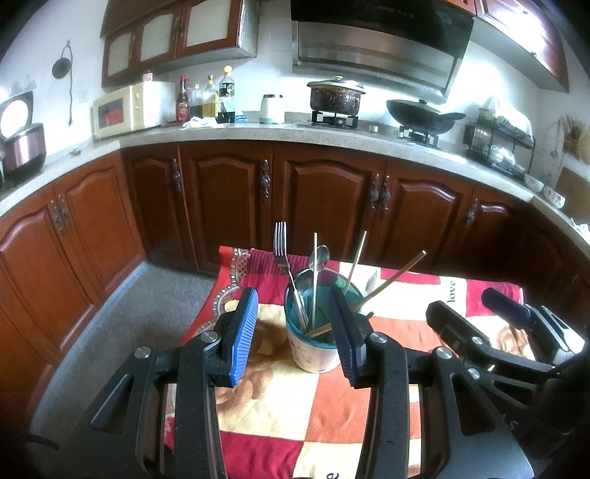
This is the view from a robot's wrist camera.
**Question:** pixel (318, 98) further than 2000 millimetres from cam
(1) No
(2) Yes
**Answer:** (1)

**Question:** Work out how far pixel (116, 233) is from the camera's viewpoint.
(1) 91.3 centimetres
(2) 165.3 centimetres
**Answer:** (1)

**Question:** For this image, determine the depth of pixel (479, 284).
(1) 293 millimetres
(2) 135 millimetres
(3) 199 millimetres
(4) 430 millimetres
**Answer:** (4)

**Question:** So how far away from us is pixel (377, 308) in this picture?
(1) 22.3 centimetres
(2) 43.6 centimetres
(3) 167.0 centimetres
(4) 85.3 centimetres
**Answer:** (2)

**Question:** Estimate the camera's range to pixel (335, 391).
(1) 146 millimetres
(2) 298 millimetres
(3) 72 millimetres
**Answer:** (2)

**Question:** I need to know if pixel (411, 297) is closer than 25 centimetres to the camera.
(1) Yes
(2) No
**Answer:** (2)

